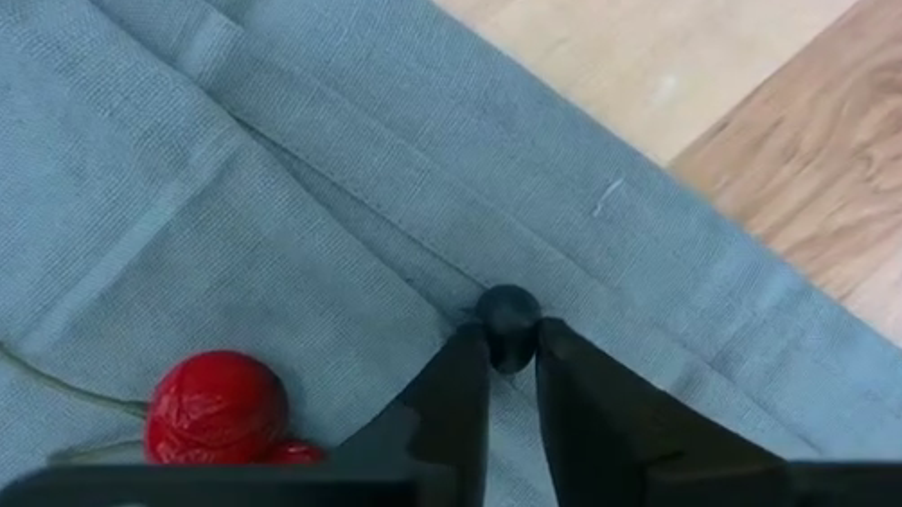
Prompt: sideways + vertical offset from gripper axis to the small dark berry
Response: left by 0.1 cm / up by 0.9 cm

